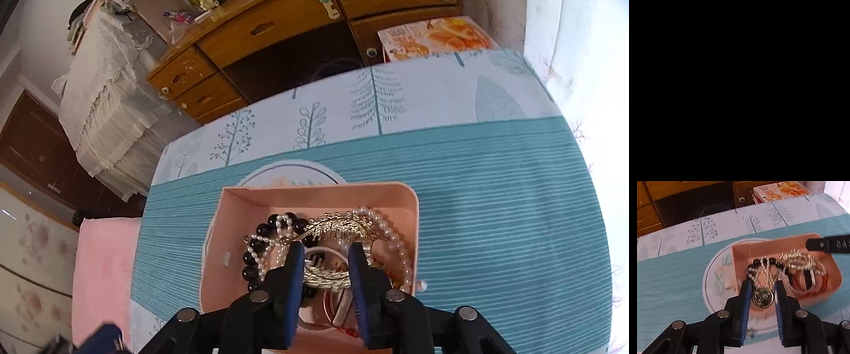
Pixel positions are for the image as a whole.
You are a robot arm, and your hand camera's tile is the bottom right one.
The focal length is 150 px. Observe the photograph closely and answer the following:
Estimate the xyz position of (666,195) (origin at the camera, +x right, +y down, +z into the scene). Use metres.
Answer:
(-0.458, -0.383, 0.715)

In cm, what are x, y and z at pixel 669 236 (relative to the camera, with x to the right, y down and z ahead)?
(-20.9, -7.7, 38.3)

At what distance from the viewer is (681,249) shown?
0.352m

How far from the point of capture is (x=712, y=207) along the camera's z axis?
37.73 inches

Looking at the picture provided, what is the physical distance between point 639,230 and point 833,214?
110.4 centimetres

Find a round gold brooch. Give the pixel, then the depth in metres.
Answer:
[763, 297], 0.128 metres

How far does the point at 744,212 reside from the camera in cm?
40.0

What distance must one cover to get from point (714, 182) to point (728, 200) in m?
0.173

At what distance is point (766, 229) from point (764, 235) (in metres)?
0.021

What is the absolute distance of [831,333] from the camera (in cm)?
6.4

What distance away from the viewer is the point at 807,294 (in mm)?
249

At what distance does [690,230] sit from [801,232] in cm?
29.1

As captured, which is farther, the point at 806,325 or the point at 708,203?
the point at 708,203

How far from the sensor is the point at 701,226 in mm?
390

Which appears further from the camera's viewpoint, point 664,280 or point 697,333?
point 664,280

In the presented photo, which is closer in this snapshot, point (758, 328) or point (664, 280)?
point (758, 328)

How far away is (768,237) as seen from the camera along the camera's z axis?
1.132 ft

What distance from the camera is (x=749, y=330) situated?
0.795ft
